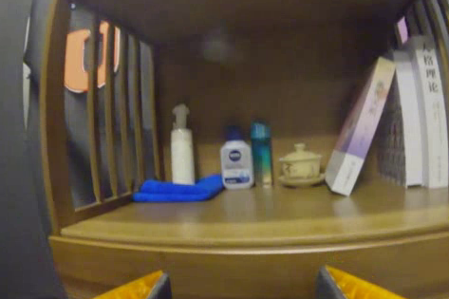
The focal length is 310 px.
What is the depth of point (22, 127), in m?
1.004
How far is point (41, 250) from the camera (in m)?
0.967
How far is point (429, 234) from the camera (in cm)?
25.1
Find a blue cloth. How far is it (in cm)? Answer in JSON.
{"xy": [161, 192], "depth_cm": 51.0}
